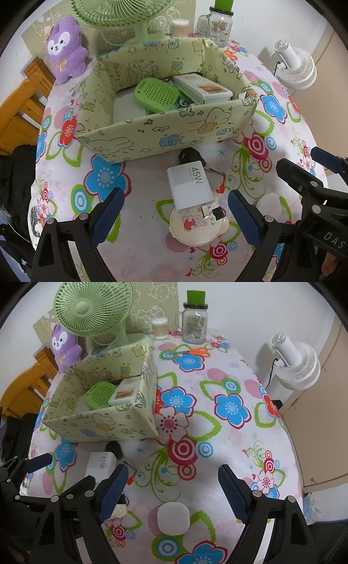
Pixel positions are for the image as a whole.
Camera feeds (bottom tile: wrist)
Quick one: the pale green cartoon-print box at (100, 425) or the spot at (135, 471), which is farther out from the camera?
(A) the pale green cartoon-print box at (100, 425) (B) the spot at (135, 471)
(B) the spot at (135, 471)
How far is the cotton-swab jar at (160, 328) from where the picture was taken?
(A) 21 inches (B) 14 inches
(B) 14 inches
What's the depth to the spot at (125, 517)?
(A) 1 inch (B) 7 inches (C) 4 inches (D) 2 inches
(B) 7 inches
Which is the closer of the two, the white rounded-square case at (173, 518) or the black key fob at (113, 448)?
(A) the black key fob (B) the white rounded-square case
(B) the white rounded-square case
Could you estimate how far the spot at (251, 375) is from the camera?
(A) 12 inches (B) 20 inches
(A) 12 inches
